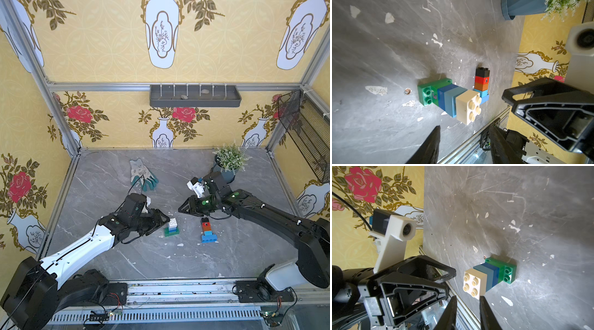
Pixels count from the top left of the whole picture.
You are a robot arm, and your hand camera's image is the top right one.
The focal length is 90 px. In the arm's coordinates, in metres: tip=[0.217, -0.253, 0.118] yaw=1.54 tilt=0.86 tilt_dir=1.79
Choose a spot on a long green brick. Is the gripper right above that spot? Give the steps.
Long green brick: pixel (424, 93)
Going straight down, the gripper lands at: (422, 101)
Offset right in the picture ≈ 0.004 m
Offset up in the picture ≈ 0.012 m
Picture right, in the arm's axes = (cos(yaw), sin(yaw)) = (cos(1.54), sin(1.54)) = (0.031, 1.000)
Picture up, in the arm's axes = (-sin(yaw), cos(yaw)) = (-1.000, 0.031)
Move = offset right × picture right + offset up × picture up = 0.004 × (0.031, 1.000) + 0.012 × (-1.000, 0.031) = (-0.012, 0.004) m
New position = tip + move = (0.217, -0.253) + (-0.012, 0.004) = (0.205, -0.249) m
Length of the move = √((-0.012)² + 0.004²) = 0.013 m
Lined up (within 0.02 m)? 0.013 < 0.02, so yes
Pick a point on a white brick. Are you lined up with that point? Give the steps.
White brick: pixel (468, 106)
Going straight down, the gripper lands at: (422, 101)
Offset right in the picture ≈ 0.020 m
Offset up in the picture ≈ 0.016 m (measured in the arm's xy plane; from this camera angle, the point appears below the landing spot)
Picture right, in the arm's axes = (cos(yaw), sin(yaw)) = (cos(1.54), sin(1.54)) = (0.031, 1.000)
Picture up, in the arm's axes = (-sin(yaw), cos(yaw)) = (-1.000, 0.031)
Move = offset right × picture right + offset up × picture up = 0.020 × (0.031, 1.000) + 0.016 × (-1.000, 0.031) = (-0.015, 0.020) m
New position = tip + move = (0.217, -0.253) + (-0.015, 0.020) = (0.202, -0.233) m
Length of the move = √((-0.015)² + 0.020²) = 0.025 m
Lined up (within 0.02 m)? 0.025 ≥ 0.02, so no
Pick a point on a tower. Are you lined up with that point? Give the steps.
Tower: pixel (451, 99)
Going straight down, the gripper lands at: (422, 101)
Offset right in the picture ≈ 0.015 m
Offset up in the picture ≈ 0.016 m
Picture right, in the arm's axes = (cos(yaw), sin(yaw)) = (cos(1.54), sin(1.54)) = (0.031, 1.000)
Picture up, in the arm's axes = (-sin(yaw), cos(yaw)) = (-1.000, 0.031)
Move = offset right × picture right + offset up × picture up = 0.015 × (0.031, 1.000) + 0.016 × (-1.000, 0.031) = (-0.016, 0.015) m
New position = tip + move = (0.217, -0.253) + (-0.016, 0.015) = (0.201, -0.238) m
Length of the move = √((-0.016)² + 0.015²) = 0.022 m
Lined up (within 0.02 m)? 0.022 ≥ 0.02, so no
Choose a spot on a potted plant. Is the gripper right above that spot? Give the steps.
Potted plant: pixel (516, 8)
Going straight down, the gripper lands at: (422, 101)
Offset right in the picture ≈ 0.338 m
Offset up in the picture ≈ 0.207 m
Picture right, in the arm's axes = (cos(yaw), sin(yaw)) = (cos(1.54), sin(1.54)) = (0.031, 1.000)
Picture up, in the arm's axes = (-sin(yaw), cos(yaw)) = (-1.000, 0.031)
Move = offset right × picture right + offset up × picture up = 0.338 × (0.031, 1.000) + 0.207 × (-1.000, 0.031) = (-0.197, 0.344) m
New position = tip + move = (0.217, -0.253) + (-0.197, 0.344) = (0.020, 0.091) m
Length of the move = √((-0.197)² + 0.344²) = 0.396 m
Lined up (within 0.02 m)? 0.396 ≥ 0.02, so no
